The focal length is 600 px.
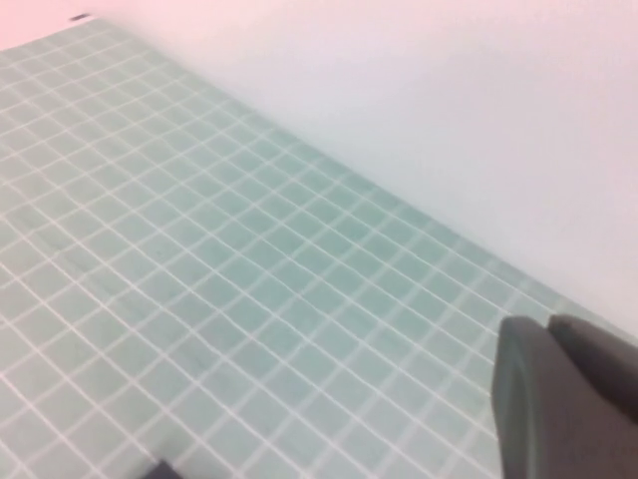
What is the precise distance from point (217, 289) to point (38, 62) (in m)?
0.536

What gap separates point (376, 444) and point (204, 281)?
0.853 ft

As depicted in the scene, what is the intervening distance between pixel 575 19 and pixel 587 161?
149 mm

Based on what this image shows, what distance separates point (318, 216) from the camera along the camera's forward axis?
0.787 metres

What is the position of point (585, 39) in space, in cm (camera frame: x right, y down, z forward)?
(25.3, -18.9, 55.5)

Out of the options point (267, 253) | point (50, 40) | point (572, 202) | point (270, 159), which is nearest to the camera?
point (572, 202)

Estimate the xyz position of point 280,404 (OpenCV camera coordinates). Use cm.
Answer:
(-2.9, 15.6, 59.1)

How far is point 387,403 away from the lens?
0.608 metres

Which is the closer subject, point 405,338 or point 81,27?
point 405,338

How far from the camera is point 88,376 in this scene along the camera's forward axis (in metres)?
0.585

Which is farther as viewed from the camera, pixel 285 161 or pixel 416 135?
pixel 285 161

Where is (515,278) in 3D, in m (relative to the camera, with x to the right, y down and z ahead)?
(0.257, 0.041, 0.755)

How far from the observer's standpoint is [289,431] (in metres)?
0.573

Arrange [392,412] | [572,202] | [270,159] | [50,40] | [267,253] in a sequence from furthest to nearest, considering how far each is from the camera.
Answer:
[50,40] → [270,159] → [267,253] → [572,202] → [392,412]

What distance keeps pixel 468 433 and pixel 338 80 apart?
0.454 meters

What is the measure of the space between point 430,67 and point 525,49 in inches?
4.41

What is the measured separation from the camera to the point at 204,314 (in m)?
0.654

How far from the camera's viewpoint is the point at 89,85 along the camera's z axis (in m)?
0.920

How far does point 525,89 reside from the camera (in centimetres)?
62.1

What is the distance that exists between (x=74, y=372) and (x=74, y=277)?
0.122 meters

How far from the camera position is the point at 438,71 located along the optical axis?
2.207ft

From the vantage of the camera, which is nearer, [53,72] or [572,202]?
[572,202]

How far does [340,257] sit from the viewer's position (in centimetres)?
74.0
